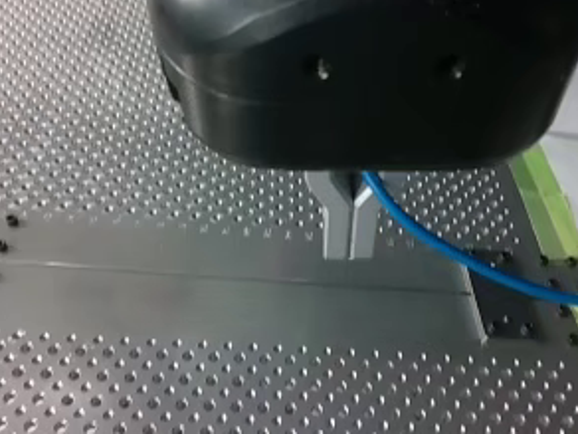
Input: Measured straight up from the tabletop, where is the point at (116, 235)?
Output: 0.0 in
